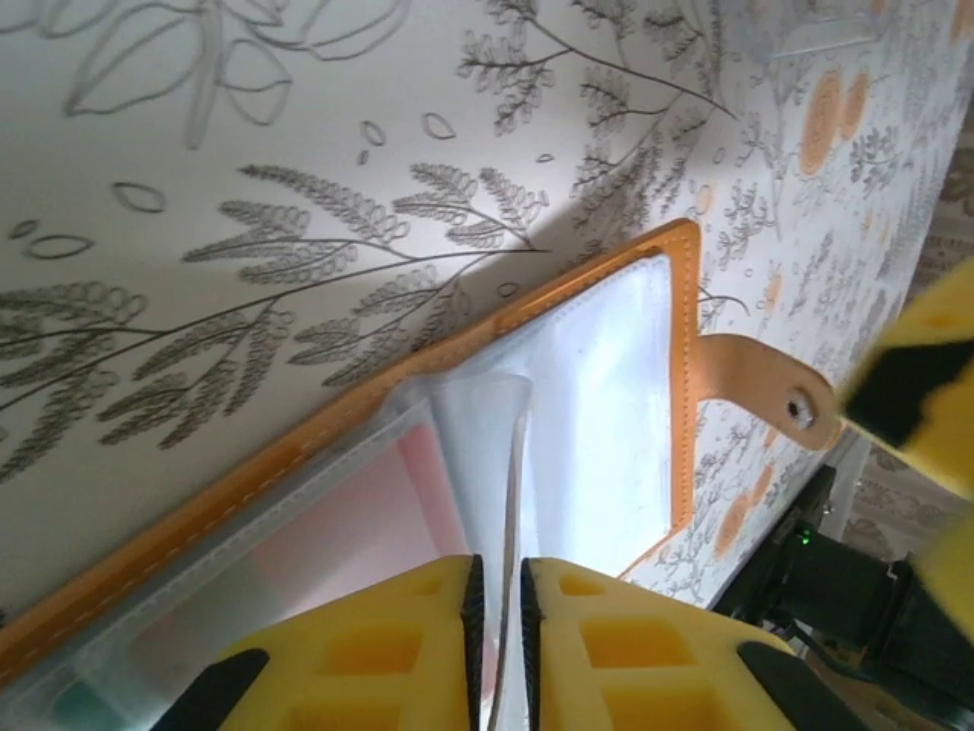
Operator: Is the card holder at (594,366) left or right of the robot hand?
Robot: Right.
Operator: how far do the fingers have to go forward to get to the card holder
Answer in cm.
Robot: About 5.5 cm.
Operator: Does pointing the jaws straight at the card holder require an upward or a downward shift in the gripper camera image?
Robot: Up.
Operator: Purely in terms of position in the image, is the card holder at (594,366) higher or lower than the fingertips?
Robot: Higher.
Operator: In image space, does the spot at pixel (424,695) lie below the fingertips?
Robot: Yes.
